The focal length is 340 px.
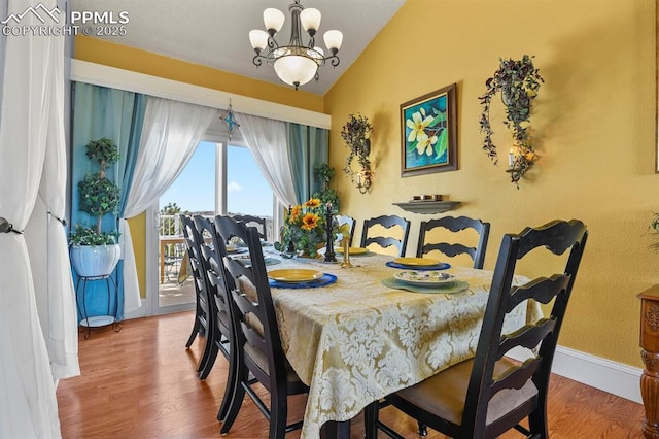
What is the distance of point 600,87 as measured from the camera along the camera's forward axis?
2.09 m

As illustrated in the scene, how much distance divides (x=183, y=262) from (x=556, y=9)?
13.0 ft

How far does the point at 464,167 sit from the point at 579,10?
1247mm

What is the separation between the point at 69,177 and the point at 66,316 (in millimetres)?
1716

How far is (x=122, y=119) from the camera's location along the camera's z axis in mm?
3225

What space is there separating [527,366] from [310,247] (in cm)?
126

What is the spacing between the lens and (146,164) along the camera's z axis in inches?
132

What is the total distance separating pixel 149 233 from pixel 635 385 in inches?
159

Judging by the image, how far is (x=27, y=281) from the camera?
1321 millimetres

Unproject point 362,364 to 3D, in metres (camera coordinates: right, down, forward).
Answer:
(0.10, 0.45, 1.03)

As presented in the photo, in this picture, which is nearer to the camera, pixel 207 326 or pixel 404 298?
pixel 404 298

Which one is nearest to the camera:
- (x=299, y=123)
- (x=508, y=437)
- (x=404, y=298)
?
(x=404, y=298)

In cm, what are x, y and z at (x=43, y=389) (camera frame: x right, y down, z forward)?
(-114, 68, 134)

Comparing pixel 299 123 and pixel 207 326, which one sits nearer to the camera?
pixel 207 326

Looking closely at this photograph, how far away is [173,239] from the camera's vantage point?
12.3ft

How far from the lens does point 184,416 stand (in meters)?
1.77

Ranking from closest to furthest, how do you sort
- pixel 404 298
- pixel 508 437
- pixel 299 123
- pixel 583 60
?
pixel 404 298, pixel 508 437, pixel 583 60, pixel 299 123

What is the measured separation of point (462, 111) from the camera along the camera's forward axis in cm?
291

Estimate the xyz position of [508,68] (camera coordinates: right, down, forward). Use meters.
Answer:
(1.25, -1.05, 2.34)

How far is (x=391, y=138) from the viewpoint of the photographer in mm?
3662

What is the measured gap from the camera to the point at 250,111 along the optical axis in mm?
3889

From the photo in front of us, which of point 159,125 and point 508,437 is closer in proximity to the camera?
point 508,437

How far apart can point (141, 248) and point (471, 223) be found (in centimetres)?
315
